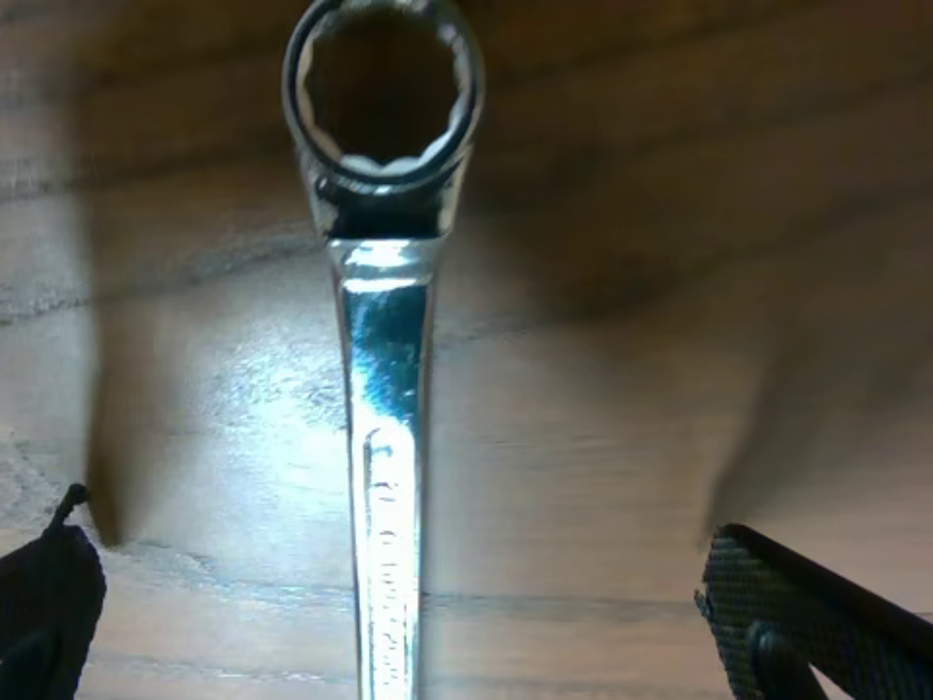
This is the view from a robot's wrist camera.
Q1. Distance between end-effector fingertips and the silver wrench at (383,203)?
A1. Estimated at 2.3 in.

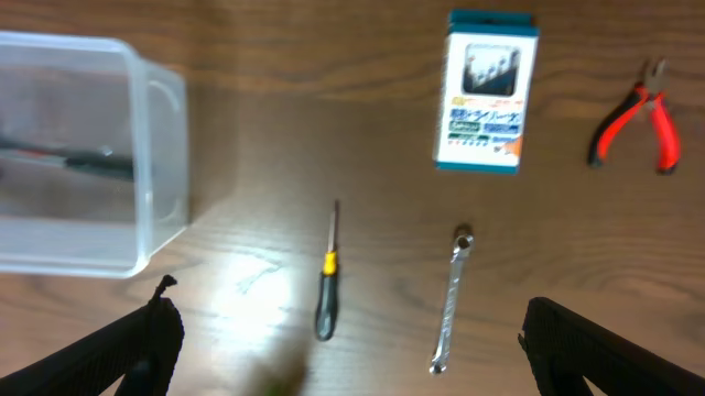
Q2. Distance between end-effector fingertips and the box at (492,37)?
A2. Estimated at 12.2 in.

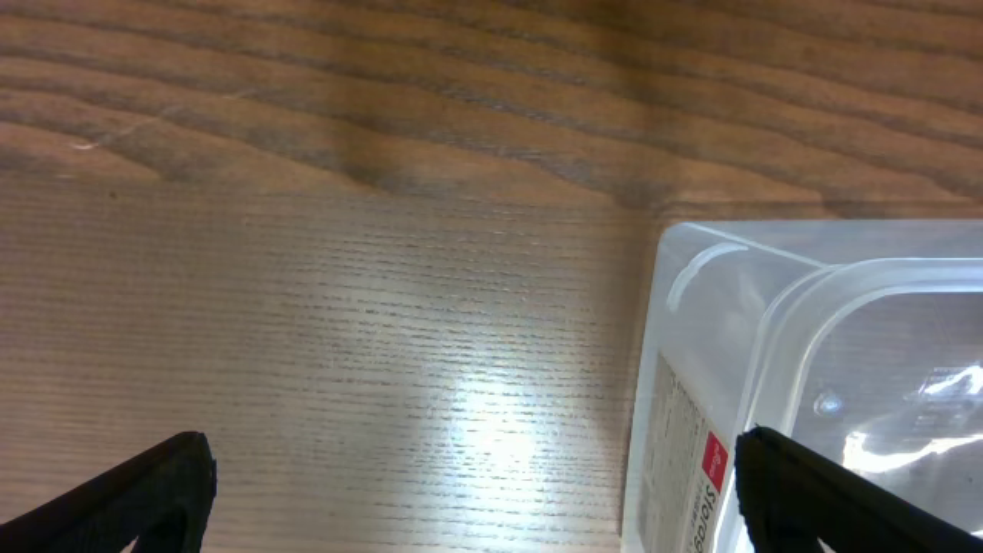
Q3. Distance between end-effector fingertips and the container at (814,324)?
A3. Estimated at 6.9 in.

